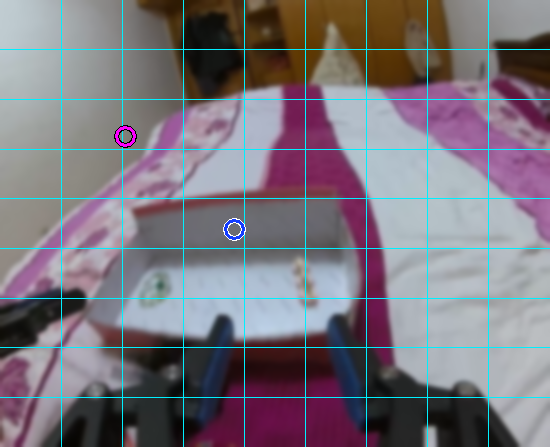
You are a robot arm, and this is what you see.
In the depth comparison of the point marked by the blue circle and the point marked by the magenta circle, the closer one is the point marked by the blue circle.
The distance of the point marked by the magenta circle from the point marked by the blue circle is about two hundred twenty-five centimetres.
